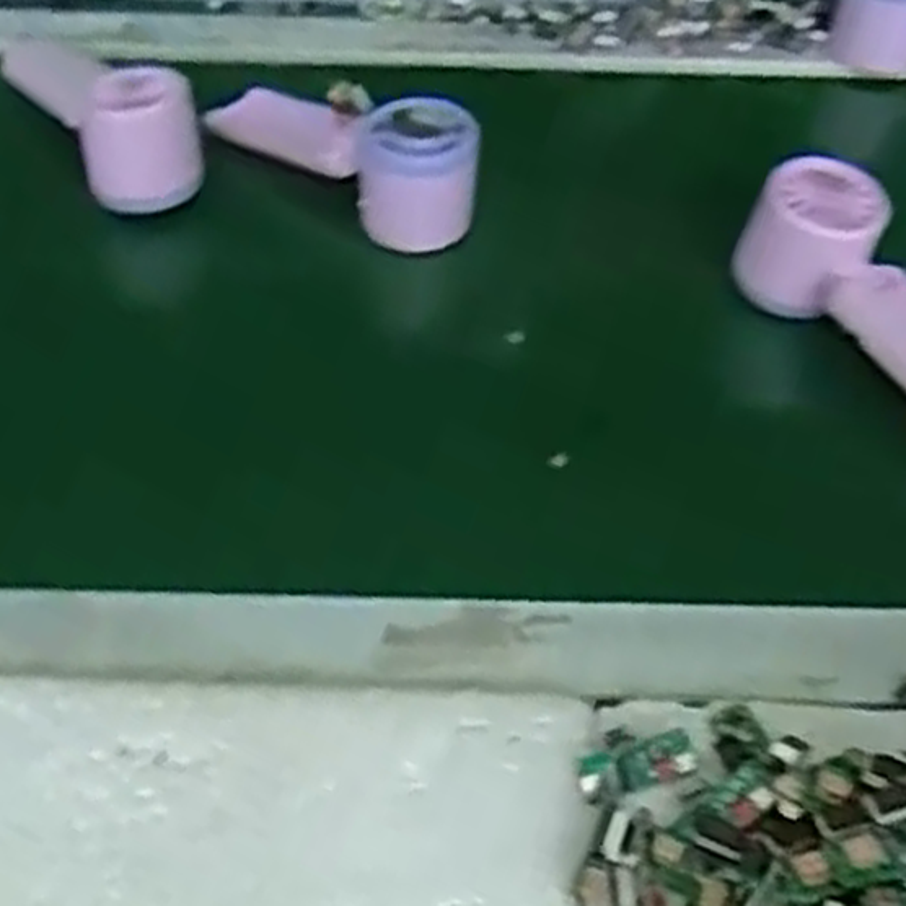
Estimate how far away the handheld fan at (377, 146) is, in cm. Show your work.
Endpoints: (203, 124), (477, 162)
Actual size ≈ 14.3 cm
Size in the image = √((477 - 203)² + (162 - 124)²) = 277 px
Focal length ≈ 1240 px
Depth = focal length × actual size / size in the image = 1240 × 14.3 / 277 = 64.0 cm
